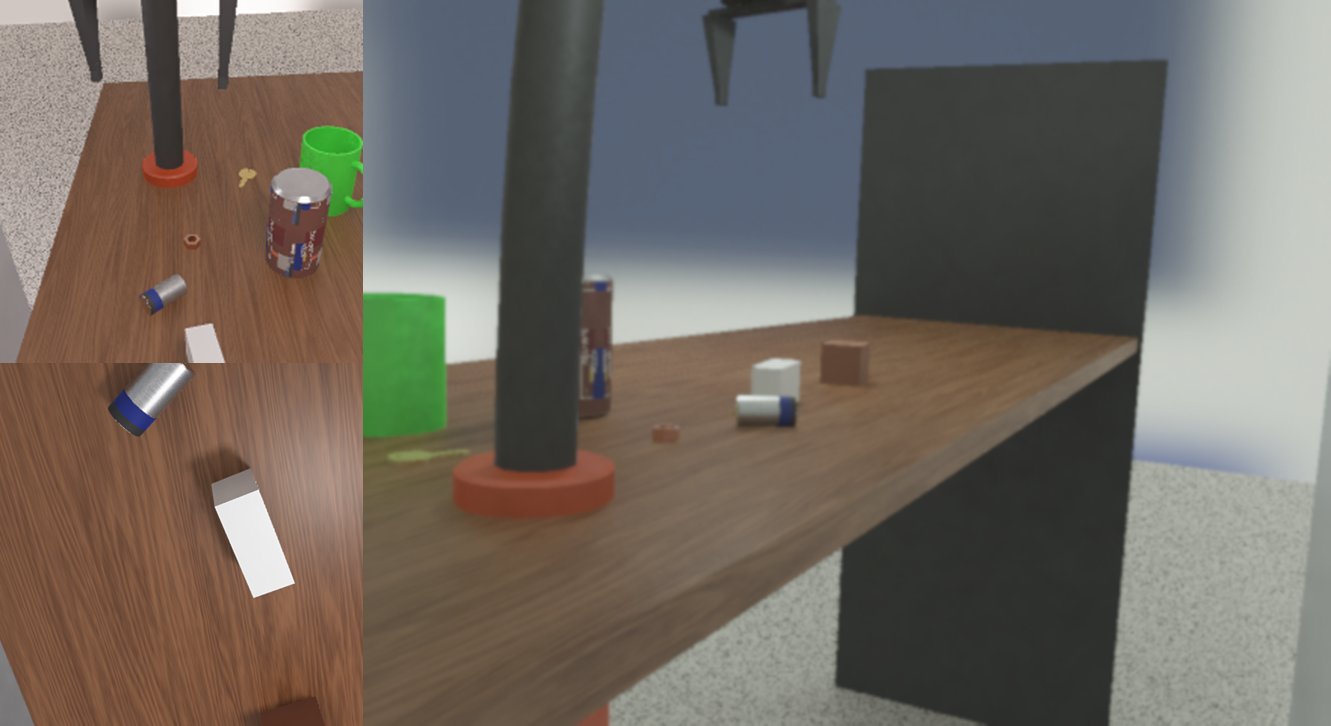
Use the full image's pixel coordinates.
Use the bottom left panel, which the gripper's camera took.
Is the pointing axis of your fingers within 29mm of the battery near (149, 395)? yes
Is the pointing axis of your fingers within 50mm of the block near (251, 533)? no
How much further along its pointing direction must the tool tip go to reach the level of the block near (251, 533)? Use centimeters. 23.2
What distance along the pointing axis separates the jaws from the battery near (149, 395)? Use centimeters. 24.6
